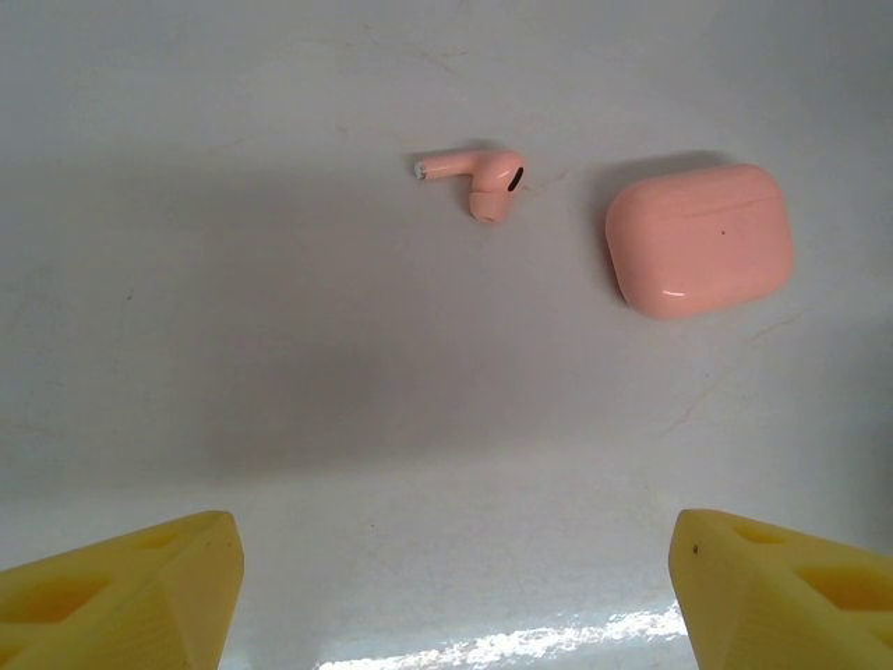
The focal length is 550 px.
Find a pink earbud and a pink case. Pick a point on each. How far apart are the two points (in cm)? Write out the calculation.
Pink earbud: pixel (482, 182), depth ~ 16.1 cm
Pink case: pixel (698, 240), depth ~ 16.5 cm
Gap across the image ~ 6.8 cm
Depth gap = 16.5 - 16.1 = 0.4 cm
Total distance = sqrt(gap across the image**2 + depth gap**2) = sqrt(6.8**2 + 0.4**2) = 6.8 cm
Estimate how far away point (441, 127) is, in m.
0.172
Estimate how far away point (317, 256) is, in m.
0.161
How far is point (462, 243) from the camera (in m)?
0.170
